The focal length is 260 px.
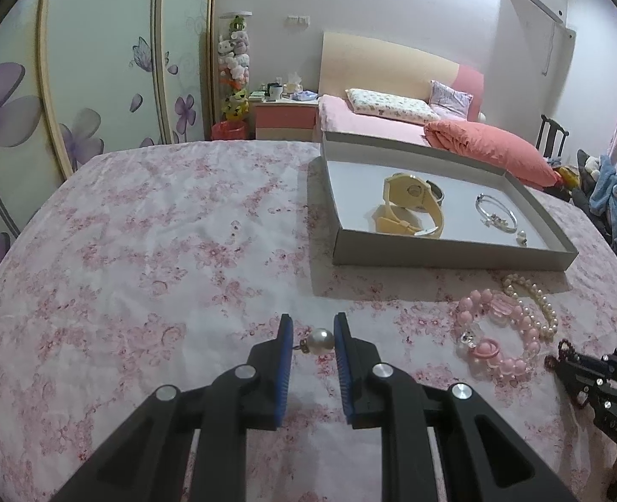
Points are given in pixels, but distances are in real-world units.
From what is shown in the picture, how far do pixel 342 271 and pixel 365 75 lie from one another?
6.829 ft

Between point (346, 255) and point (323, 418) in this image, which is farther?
point (346, 255)

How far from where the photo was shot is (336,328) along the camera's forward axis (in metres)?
0.109

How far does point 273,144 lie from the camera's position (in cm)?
35.7

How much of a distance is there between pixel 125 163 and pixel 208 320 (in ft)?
1.058

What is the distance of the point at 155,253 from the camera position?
192 millimetres

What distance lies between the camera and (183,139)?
1439 millimetres

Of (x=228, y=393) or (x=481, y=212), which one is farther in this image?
(x=481, y=212)

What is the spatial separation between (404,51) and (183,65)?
1625mm

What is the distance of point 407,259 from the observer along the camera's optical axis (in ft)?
0.630

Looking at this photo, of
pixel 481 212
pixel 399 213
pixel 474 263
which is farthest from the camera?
pixel 481 212

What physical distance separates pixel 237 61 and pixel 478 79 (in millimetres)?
2024

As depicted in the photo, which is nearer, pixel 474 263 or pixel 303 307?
pixel 303 307

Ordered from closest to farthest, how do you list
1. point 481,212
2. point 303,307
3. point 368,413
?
point 368,413, point 303,307, point 481,212

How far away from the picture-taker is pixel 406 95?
1.767 m

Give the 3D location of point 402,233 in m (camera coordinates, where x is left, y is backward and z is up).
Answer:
(-0.077, -0.206, 0.015)

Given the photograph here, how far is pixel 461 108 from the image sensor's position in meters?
1.687

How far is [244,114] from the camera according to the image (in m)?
1.744

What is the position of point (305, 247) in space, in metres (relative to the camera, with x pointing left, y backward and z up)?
(0.002, -0.209, 0.003)

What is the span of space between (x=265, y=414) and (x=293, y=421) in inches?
2.67

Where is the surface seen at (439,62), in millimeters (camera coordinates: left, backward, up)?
(-1073, -1540, 1575)

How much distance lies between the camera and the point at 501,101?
1716 millimetres

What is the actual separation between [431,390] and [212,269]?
164mm
